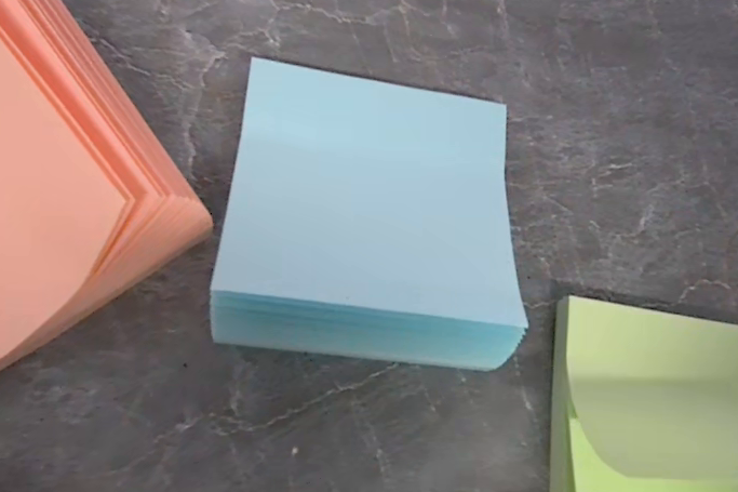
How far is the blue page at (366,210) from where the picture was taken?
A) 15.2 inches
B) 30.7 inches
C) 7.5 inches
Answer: C)
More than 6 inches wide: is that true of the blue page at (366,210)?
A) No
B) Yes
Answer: A)
